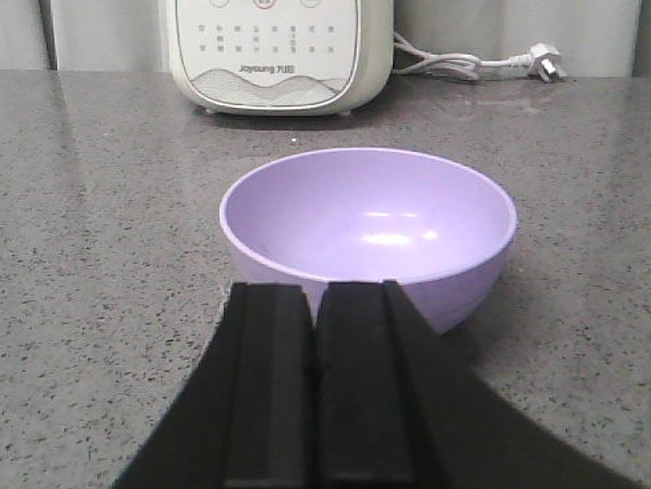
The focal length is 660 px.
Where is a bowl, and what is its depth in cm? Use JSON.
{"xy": [374, 215], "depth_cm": 35.5}
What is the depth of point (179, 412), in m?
0.077
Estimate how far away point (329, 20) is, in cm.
51.8
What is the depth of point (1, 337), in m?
0.311
